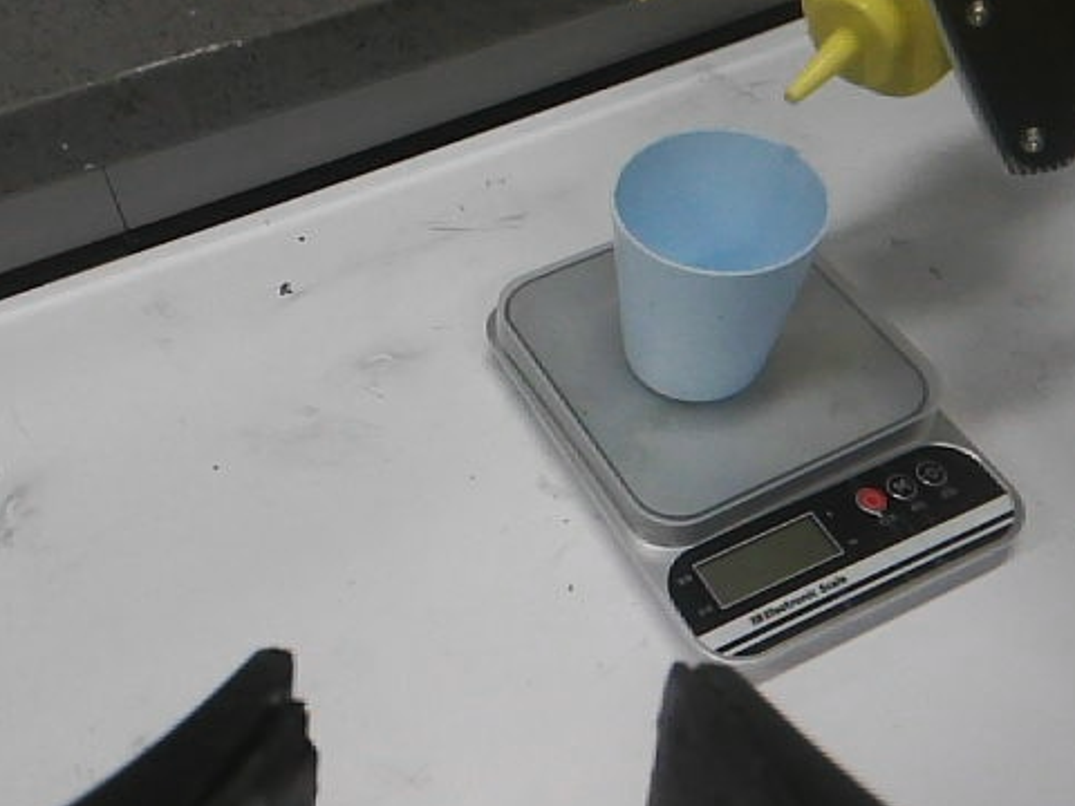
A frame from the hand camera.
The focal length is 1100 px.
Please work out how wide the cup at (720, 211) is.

Approximately 2.6 inches.

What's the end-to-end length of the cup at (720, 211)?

Approximately 3.9 inches.

